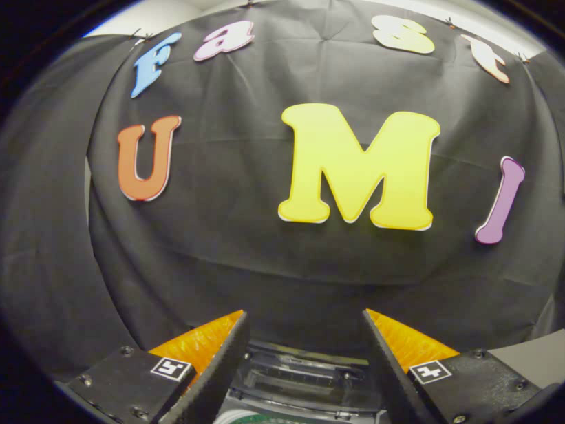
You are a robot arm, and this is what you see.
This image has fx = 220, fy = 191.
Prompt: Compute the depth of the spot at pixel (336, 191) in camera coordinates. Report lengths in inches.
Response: roughly 18.6 in

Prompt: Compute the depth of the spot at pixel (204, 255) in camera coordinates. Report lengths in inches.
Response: roughly 23.2 in

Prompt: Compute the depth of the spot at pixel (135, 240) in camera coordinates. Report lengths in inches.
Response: roughly 25.1 in

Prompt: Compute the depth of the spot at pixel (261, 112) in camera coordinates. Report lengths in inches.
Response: roughly 18.7 in

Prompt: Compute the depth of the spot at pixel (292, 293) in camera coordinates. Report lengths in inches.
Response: roughly 21.6 in

